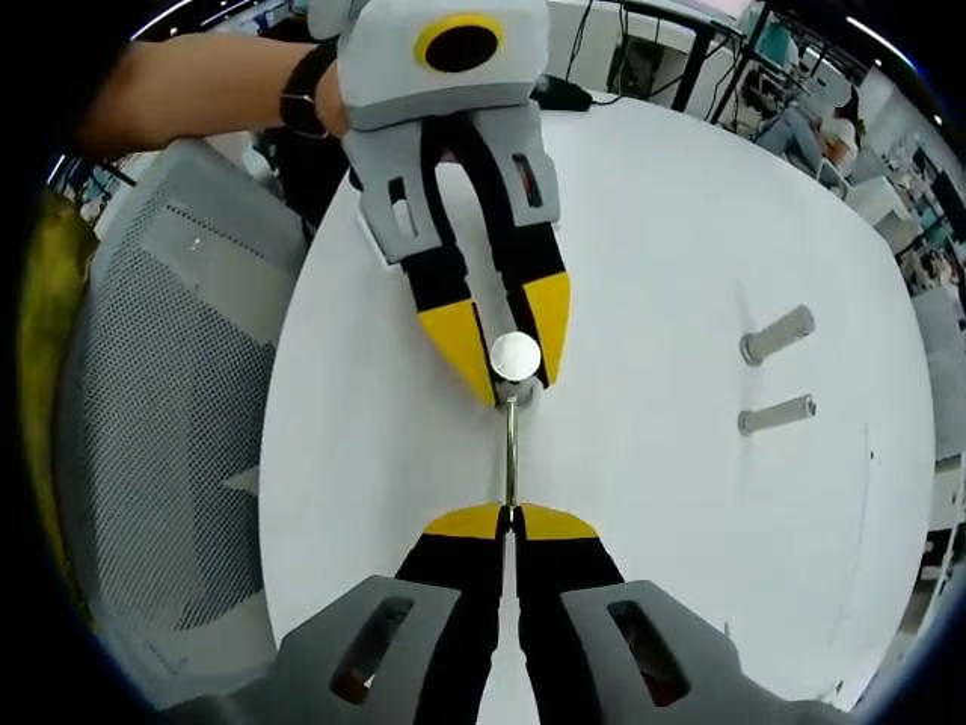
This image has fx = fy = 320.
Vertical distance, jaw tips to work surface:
0.039 meters
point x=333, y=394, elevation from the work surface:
0.000 meters
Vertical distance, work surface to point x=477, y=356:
0.062 meters
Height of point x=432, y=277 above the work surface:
0.078 meters
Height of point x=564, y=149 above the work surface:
0.000 meters
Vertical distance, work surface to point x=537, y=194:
0.084 meters
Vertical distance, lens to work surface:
0.177 meters
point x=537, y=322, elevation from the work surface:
0.062 meters
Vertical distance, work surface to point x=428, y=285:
0.077 meters
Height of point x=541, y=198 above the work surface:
0.084 meters
